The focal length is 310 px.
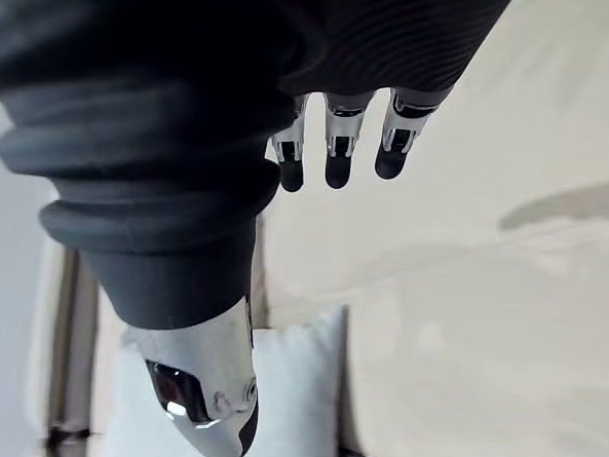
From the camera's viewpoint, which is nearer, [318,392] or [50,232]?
[50,232]

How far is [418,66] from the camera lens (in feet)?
0.257

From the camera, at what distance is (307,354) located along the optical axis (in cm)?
39.7

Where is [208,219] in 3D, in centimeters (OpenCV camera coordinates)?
(-1.8, -0.2, 5.8)

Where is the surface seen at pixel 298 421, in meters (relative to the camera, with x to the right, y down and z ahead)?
(-0.008, 0.243, 0.377)

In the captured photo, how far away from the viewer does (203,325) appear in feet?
0.224

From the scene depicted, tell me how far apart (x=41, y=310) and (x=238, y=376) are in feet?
2.888

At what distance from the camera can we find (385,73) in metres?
0.079

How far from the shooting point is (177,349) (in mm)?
69

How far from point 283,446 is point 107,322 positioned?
0.534m

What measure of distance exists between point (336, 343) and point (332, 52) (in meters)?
0.373

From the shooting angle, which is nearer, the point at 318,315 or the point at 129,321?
the point at 129,321

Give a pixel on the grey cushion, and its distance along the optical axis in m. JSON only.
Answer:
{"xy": [289, 397], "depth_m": 0.393}

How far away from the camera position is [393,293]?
34.7 centimetres

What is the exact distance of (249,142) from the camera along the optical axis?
2.23 inches

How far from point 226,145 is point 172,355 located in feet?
0.164

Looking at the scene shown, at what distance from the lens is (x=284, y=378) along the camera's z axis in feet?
1.336

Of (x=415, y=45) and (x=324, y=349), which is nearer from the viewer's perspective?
(x=415, y=45)
